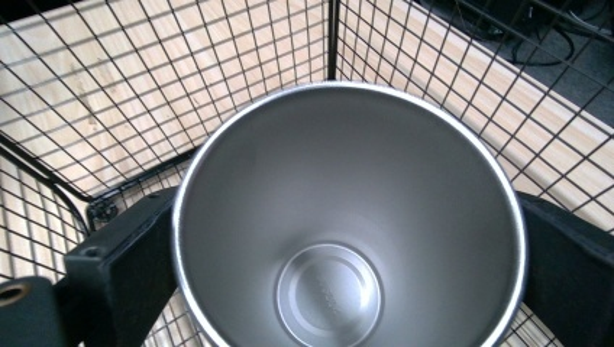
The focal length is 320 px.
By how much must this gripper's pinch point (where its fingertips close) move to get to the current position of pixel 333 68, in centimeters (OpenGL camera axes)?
(1.3, 8.9, -13.6)

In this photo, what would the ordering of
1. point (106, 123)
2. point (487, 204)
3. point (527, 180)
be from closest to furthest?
point (487, 204), point (527, 180), point (106, 123)

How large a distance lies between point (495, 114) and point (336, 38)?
5.59 inches

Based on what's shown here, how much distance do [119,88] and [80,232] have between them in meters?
0.14

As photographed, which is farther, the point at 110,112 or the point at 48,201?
the point at 110,112

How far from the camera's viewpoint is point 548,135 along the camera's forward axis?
0.24m

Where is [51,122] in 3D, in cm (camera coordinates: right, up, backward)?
(-21.4, 4.3, -26.2)

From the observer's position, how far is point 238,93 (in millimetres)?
273

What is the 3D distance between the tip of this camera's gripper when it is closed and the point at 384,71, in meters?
0.20

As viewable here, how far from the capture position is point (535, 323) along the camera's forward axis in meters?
0.17

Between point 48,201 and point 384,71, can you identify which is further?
point 384,71

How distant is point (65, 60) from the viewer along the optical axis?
1.005ft

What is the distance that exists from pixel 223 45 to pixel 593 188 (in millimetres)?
325

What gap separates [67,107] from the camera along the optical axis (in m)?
0.27

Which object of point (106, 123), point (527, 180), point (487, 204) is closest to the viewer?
point (487, 204)

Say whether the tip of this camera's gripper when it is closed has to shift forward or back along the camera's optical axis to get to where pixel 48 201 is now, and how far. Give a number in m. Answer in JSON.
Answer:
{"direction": "forward", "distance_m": 0.107}

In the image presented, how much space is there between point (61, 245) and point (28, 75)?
0.645 feet

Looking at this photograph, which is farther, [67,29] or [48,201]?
[67,29]

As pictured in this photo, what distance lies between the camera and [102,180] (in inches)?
8.97

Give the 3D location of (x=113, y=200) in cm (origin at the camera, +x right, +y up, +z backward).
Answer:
(-13.1, -1.8, -21.3)

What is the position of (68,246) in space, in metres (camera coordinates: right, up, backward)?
(-0.152, -0.047, -0.200)

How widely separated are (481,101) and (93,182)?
0.31 meters

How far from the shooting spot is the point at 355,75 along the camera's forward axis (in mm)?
280

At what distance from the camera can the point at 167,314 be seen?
175 millimetres

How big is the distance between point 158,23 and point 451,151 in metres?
0.36

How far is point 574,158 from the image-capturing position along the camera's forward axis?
0.23 metres

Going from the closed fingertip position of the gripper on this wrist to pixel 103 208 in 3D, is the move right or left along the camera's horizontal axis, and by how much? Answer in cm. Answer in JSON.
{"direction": "left", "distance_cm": 14.3}
